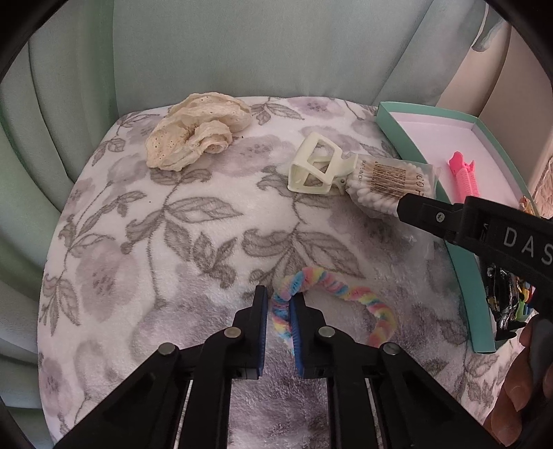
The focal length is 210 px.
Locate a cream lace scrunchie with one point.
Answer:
(194, 131)

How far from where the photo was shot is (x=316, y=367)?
6.4cm

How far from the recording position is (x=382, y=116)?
205mm

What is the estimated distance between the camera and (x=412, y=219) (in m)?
0.11

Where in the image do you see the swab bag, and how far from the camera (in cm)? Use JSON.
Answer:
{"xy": [391, 183], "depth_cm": 13.5}

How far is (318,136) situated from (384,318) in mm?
149

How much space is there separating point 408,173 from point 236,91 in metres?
0.24

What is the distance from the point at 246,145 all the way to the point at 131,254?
5.70 inches

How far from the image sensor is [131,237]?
5.51 inches

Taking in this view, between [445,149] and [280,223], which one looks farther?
[445,149]

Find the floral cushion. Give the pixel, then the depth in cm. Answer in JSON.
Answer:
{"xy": [138, 242], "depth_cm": 13.9}

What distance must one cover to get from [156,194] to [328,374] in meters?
0.18

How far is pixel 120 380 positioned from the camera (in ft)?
0.28

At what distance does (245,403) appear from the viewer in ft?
0.30

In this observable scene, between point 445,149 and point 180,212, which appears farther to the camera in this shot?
point 445,149

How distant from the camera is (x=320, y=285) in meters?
0.13

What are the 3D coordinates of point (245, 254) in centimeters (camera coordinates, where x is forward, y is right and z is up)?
(13.9, -1.9, -1.1)

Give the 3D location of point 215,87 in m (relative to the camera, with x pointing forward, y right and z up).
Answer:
(0.228, -0.081, 0.204)

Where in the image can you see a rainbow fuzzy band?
(346, 290)

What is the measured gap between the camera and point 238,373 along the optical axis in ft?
0.21

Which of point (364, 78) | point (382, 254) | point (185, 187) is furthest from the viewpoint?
point (364, 78)
